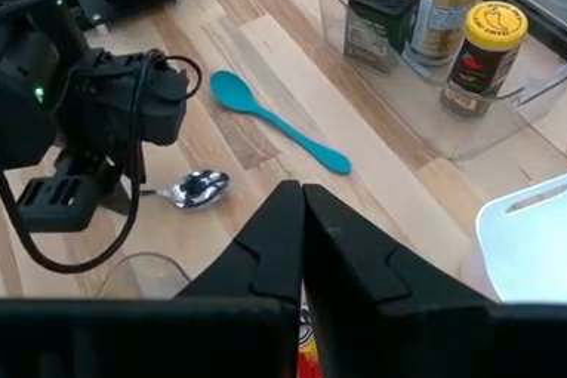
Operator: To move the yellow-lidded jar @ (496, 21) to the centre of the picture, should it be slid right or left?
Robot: left
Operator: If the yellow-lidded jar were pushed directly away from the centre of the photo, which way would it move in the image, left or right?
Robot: right
